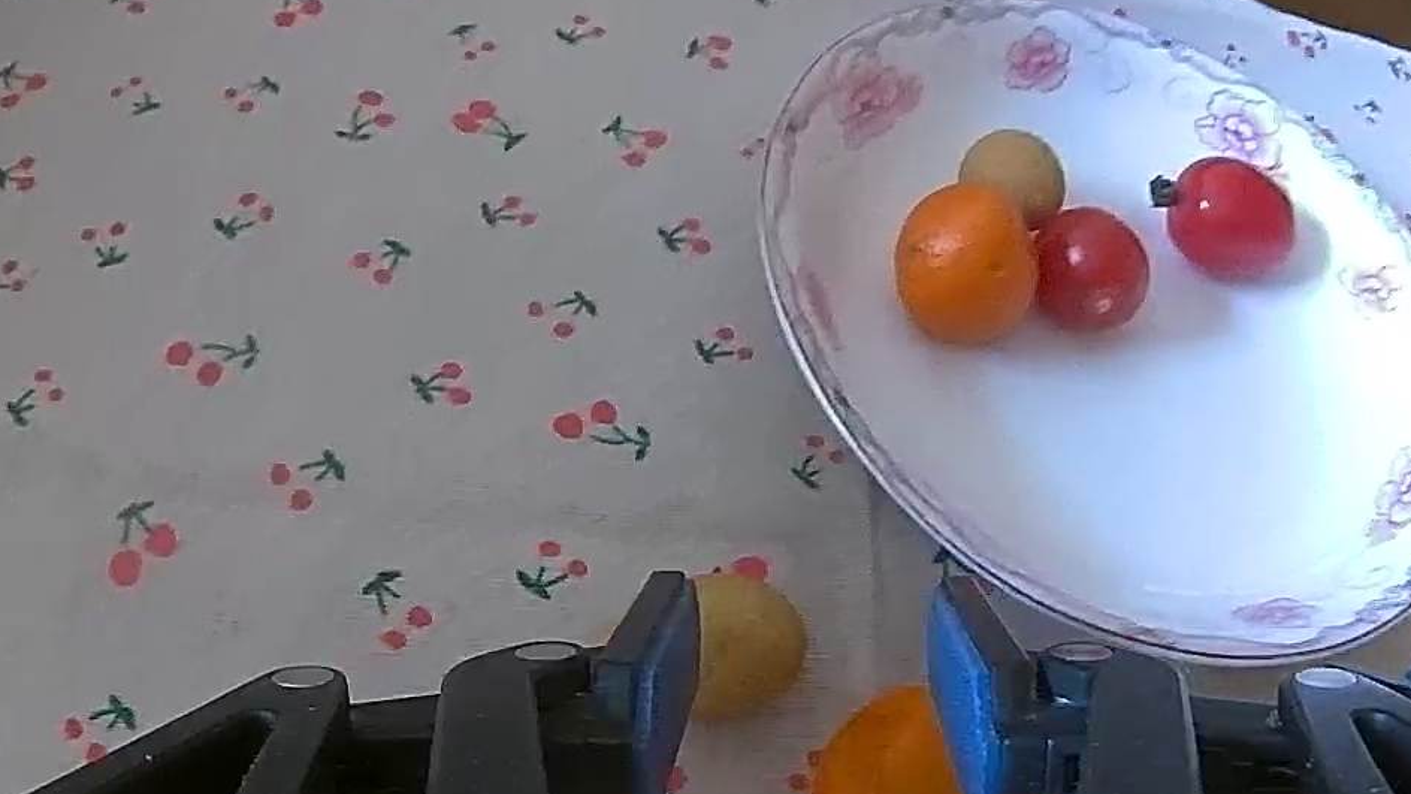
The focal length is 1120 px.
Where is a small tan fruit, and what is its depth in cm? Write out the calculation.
Position in the image: (1015, 175)
Edge pixels: (974, 144), (1064, 199)
Apparent size = √((1064 − 974)² + (199 − 144)²) = 105 px
Actual size ≈ 2.6 cm
Depth = focal length × actual size ÷ apparent size = 1120 × 2.6 ÷ 105 = 27.7 cm
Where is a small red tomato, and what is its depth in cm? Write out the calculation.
Position in the image: (1090, 269)
Edge pixels: (1093, 207), (1093, 335)
Apparent size = 335 − 207 = 128 px
Actual size ≈ 3.0 cm
Depth = focal length × actual size ÷ apparent size = 1120 × 3.0 ÷ 128 = 26.2 cm
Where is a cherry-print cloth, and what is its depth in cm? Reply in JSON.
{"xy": [227, 262], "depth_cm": 21.7}
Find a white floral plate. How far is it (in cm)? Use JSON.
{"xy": [1244, 531], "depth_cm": 24.3}
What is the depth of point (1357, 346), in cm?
27.8
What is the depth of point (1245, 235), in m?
0.273
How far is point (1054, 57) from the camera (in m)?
0.299
